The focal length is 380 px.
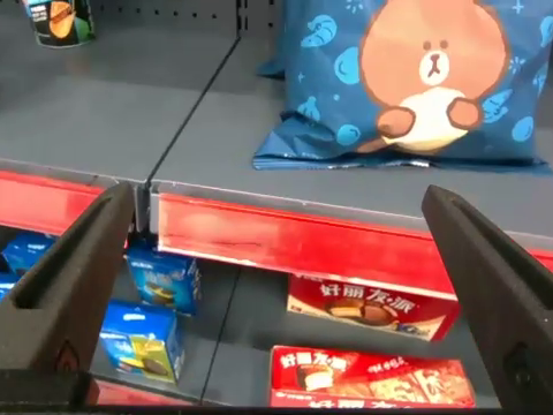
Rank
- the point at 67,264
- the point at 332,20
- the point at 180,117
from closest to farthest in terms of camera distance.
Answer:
1. the point at 67,264
2. the point at 332,20
3. the point at 180,117

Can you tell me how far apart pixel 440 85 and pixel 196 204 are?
177mm

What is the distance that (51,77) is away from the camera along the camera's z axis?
0.36 metres

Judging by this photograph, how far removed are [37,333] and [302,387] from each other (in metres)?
0.46

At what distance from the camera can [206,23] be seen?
453 mm

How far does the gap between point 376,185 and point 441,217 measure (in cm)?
16.4

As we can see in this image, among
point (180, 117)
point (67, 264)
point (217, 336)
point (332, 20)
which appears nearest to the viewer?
point (67, 264)

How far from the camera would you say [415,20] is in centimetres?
23.3

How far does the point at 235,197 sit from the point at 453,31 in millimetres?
172

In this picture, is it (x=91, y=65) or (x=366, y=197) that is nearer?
(x=366, y=197)

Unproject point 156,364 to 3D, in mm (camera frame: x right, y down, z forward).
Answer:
(-169, 221, 517)

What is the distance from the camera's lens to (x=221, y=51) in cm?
42.3

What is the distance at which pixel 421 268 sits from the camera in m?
0.24

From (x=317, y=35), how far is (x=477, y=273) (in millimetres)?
198

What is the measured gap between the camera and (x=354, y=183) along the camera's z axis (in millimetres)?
276

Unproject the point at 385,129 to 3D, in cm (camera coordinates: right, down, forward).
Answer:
(7.4, -5.3, 26.2)

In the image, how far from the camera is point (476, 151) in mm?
276

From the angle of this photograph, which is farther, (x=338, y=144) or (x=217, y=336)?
(x=217, y=336)

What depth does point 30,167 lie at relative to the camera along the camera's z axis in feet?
0.88

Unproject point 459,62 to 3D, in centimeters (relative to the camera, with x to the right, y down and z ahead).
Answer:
(11.4, -9.0, 24.0)

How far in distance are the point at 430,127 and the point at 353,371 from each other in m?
0.35

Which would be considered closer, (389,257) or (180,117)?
(389,257)

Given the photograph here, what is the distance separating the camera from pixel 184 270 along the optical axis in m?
0.56
